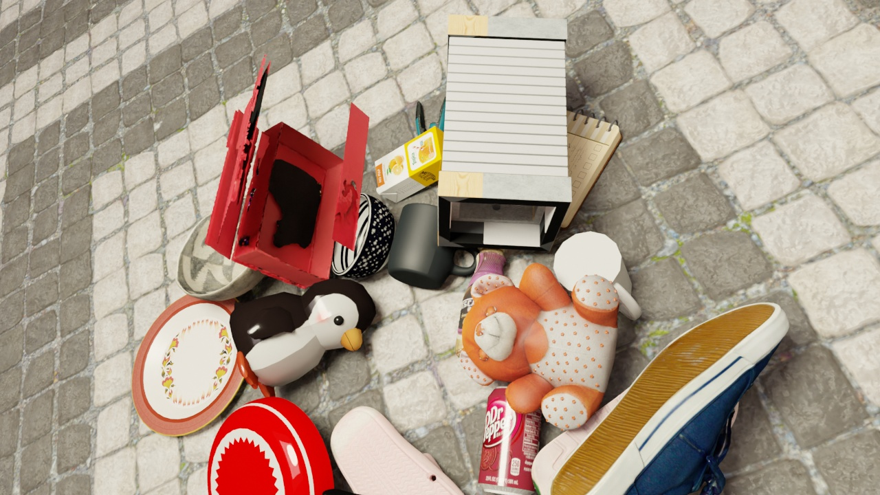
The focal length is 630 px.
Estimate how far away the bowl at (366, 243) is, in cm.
89.7
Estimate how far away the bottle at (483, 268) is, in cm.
80.1
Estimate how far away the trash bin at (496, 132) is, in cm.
78.2
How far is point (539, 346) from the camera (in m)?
0.638
